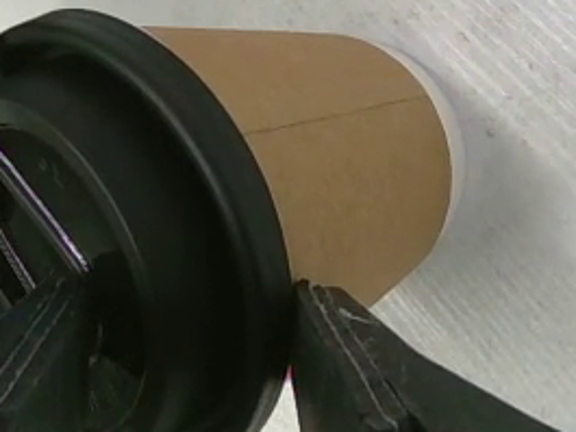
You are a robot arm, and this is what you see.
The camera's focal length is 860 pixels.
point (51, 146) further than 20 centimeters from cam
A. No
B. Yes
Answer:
A.
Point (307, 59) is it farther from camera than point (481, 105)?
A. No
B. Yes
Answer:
A.
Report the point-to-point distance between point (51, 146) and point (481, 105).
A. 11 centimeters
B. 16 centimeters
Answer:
A.
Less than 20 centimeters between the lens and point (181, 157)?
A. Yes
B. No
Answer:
A.
